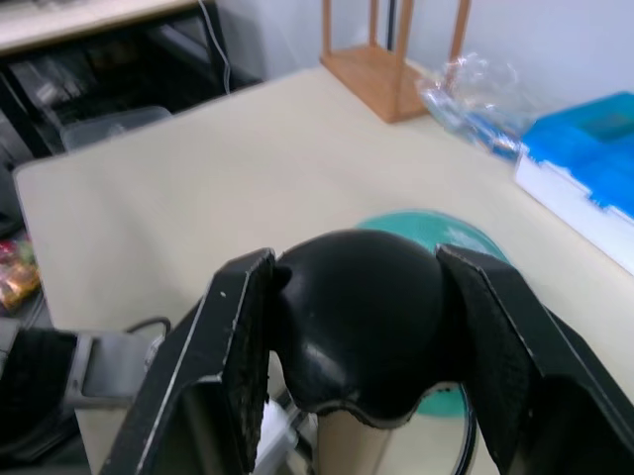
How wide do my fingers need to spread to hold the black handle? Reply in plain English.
Just about 40 millimetres.
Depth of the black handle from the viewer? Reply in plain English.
Looks like 73 millimetres.
